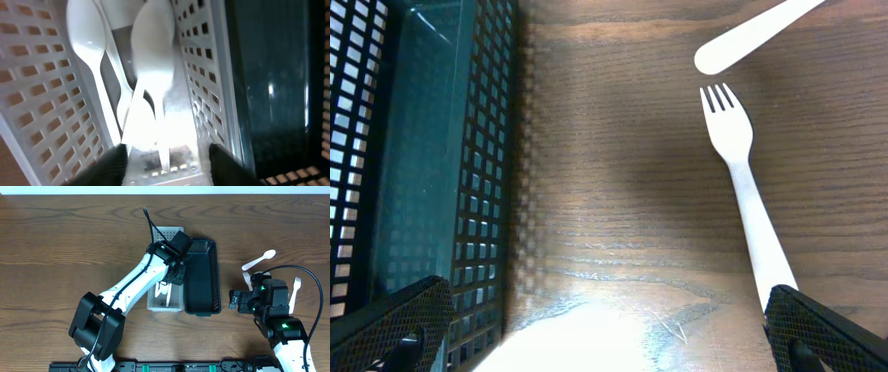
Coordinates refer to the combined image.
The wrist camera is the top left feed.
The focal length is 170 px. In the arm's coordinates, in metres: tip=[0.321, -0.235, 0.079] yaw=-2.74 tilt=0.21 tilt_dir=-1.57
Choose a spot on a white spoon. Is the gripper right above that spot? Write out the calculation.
White spoon: pixel (152, 46)
Spot straight below the gripper: (158, 105)
Offset right in the image ≈ -0.006 m
Offset up in the image ≈ 0.058 m
Image right, in the arm's axes = (cos(yaw), sin(yaw)) = (cos(-2.74), sin(-2.74)) = (-0.920, -0.391)
Image up, in the arm's axes = (-sin(yaw), cos(yaw)) = (0.391, -0.920)
Move = offset right × image right + offset up × image up = -0.006 × (-0.920, -0.391) + 0.058 × (0.391, -0.920) = (0.028, -0.051) m
Target = tip + move = (0.321, -0.235) + (0.028, -0.051) = (0.349, -0.286) m
Distance to move = √(0.028² + (-0.051)²) = 0.058 m
Lined up (within 0.02 m)? 0.058 ≥ 0.02, so no
